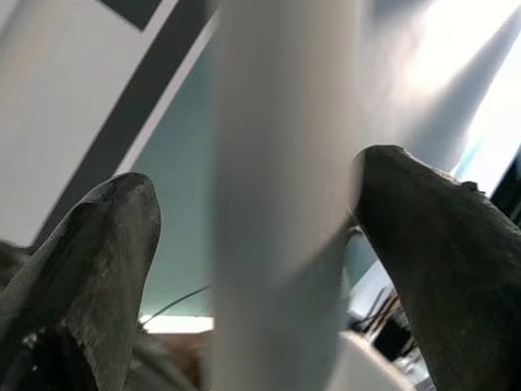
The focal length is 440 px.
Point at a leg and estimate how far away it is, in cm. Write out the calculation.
Position in the image: (288, 134)
Endpoints: (217, 130), (359, 137)
Span in pixels = √((359 − 217)² + (137 − 130)²) = 142 px
Physical span ≈ 2.9 cm
Distance = focal length × physical span ÷ span in pixels = 440 × 2.9 ÷ 142 = 9.0 cm
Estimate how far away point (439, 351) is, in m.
0.069
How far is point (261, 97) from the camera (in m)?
0.084
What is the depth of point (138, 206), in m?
0.089
